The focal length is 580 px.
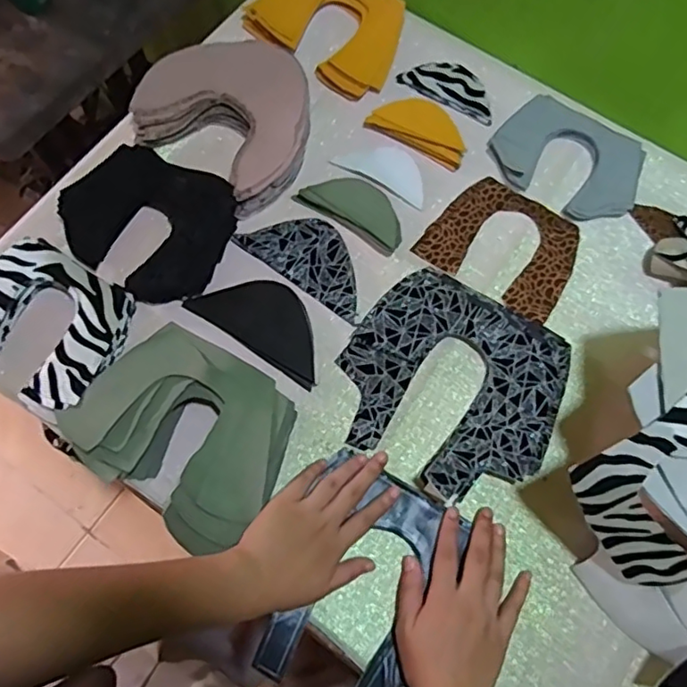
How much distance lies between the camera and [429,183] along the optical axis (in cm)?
61.6

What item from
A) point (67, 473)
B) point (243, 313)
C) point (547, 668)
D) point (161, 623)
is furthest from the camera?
point (67, 473)

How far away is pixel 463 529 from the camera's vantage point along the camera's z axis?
0.50 meters

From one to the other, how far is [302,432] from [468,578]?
7.31 inches

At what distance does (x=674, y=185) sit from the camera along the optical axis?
0.62m

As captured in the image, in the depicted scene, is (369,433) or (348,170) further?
(348,170)

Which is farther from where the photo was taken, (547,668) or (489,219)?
(489,219)

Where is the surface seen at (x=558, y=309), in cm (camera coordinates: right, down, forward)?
(20.9, -3.4, 57.0)

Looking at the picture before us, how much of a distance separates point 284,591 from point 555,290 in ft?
1.23

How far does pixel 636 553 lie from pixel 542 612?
103 millimetres

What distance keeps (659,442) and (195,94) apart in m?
0.54

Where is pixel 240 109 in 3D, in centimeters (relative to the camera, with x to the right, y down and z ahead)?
(-10.9, -24.7, 61.6)

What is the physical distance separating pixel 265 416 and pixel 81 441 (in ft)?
0.50

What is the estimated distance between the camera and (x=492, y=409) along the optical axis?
526mm

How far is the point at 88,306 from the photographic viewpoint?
21.50 inches

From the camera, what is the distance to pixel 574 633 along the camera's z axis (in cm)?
48.0

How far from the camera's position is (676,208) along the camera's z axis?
1.994 ft

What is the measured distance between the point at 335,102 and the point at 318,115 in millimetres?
27

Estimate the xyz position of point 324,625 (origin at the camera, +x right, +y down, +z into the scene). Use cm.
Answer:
(-1.6, 23.3, 48.2)

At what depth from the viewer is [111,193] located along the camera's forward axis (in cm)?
58.6

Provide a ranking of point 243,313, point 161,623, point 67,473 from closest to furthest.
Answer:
point 161,623, point 243,313, point 67,473

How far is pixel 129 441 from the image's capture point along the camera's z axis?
1.610 ft

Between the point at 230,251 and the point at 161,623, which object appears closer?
the point at 161,623
